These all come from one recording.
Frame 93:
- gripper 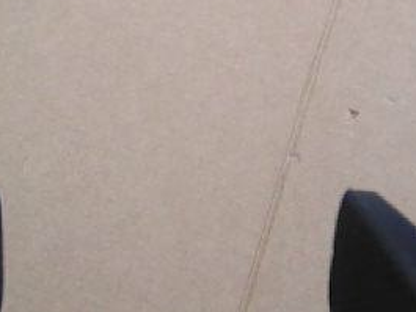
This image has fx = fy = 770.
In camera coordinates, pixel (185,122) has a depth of 398 mm.
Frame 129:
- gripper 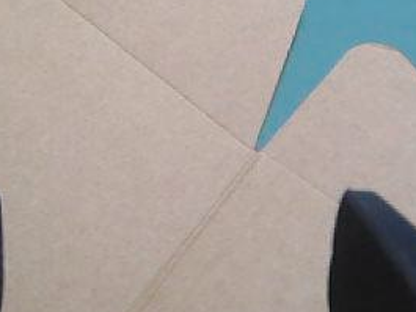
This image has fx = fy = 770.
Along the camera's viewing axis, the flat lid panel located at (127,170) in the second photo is 385 mm out.
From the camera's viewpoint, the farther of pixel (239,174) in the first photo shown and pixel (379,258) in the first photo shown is pixel (239,174) in the first photo shown.
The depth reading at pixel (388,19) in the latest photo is 429 mm.
